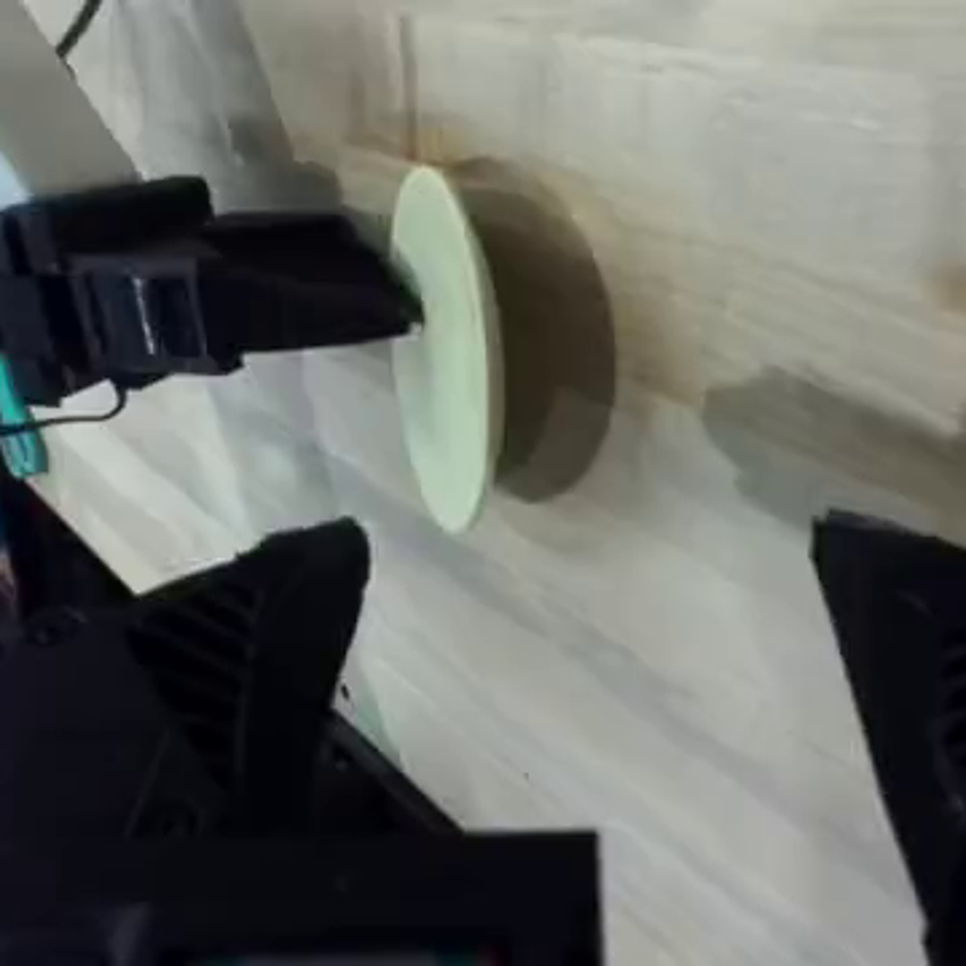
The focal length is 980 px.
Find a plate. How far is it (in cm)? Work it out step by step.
Position in the image: (444, 347)
Endpoints: (443, 172), (451, 532)
Apparent size = √((451 - 443)² + (532 - 172)²) = 360 px
Real size ≈ 11.3 cm
Distance = focal length · real size / apparent size = 980 · 11.3 / 360 = 30.8 cm
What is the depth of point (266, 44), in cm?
38.2
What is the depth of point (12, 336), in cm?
32.6
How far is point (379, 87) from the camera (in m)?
0.337
